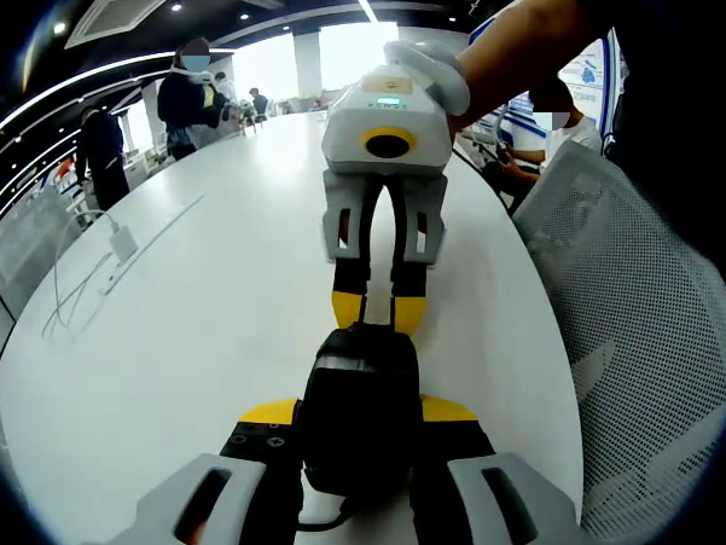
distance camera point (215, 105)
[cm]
In camera coordinates, point (215, 105) has a depth of 101.6 cm.
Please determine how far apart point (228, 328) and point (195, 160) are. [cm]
Taking depth into account, point (228, 328) and point (195, 160) are 96.2 cm apart.
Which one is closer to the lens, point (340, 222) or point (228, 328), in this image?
Of point (340, 222) and point (228, 328), the camera is closer to point (340, 222).
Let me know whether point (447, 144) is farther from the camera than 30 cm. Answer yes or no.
no
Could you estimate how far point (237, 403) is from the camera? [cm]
Looking through the camera, point (237, 403) is about 15.3 cm away.
